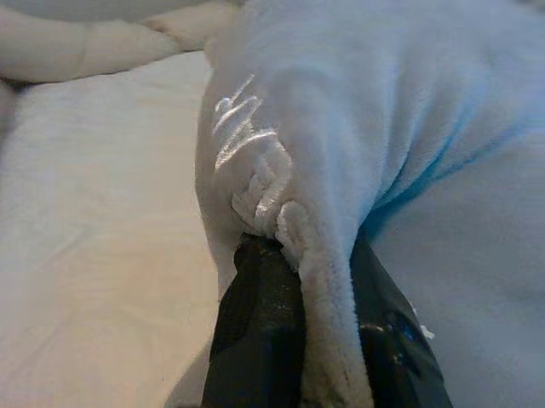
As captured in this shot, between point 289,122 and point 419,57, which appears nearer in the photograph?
point 289,122

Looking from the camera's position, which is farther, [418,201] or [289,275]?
[418,201]

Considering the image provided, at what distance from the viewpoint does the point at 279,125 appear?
0.09 meters

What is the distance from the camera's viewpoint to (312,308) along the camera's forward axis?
0.06 m

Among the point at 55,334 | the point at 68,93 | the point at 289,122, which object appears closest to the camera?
the point at 289,122

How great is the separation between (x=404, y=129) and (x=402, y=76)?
21mm

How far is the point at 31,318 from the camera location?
1.100 ft

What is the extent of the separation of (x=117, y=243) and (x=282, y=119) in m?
0.39

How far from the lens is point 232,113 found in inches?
4.21

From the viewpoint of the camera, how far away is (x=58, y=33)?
87.3 cm

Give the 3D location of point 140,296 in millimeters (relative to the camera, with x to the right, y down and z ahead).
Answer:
(-139, 94, 354)

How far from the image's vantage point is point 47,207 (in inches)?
18.94

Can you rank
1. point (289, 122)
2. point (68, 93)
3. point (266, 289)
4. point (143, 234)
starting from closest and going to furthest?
point (266, 289) → point (289, 122) → point (143, 234) → point (68, 93)

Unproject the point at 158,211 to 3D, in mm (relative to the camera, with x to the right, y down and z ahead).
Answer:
(-157, 9, 461)

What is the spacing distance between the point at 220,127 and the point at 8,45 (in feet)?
3.36

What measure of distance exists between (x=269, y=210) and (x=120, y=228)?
415mm

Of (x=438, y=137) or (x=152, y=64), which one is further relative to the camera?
(x=152, y=64)

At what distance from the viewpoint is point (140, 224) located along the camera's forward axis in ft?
1.45

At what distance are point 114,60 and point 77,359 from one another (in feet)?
2.77

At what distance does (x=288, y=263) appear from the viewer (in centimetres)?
6.8

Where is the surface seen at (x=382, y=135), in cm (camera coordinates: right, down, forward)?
(2.8, -1.9, 9.2)

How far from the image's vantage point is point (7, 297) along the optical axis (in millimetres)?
357
